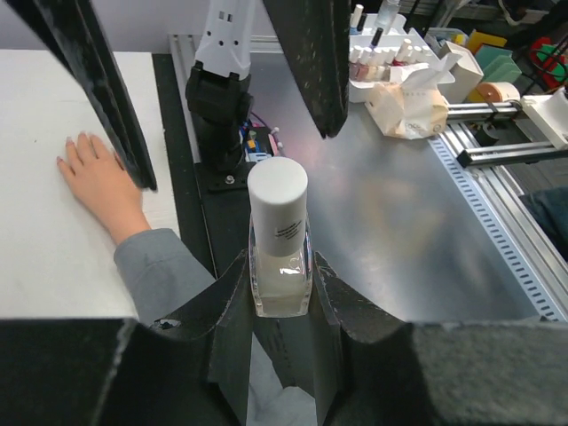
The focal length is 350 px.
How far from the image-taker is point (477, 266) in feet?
1.804

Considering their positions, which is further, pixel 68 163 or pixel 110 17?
pixel 110 17

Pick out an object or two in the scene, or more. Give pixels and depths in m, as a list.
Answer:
- nails (70, 141): 0.506 m
- small bottle (281, 267): 0.113 m
- metal bench (399, 231): 0.556 m

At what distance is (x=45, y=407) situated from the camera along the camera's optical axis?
2.9 cm

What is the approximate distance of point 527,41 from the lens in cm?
253.8

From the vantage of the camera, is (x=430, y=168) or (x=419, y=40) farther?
(x=419, y=40)

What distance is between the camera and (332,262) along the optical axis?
1.634ft

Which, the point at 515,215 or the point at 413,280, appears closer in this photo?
the point at 413,280

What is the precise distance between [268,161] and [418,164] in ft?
2.029

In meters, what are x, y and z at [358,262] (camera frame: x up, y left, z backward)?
(-0.064, -0.106, -0.508)

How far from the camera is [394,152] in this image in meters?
0.656

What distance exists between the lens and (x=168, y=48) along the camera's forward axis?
0.729 m

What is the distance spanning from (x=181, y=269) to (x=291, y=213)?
13.18 inches

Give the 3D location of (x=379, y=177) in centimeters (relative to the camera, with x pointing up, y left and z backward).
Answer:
(7.3, -16.4, -61.2)

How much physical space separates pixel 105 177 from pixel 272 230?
16.99 inches

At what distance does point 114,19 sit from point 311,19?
0.730 m

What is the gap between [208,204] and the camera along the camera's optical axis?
50.6cm

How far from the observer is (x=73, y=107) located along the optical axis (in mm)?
552
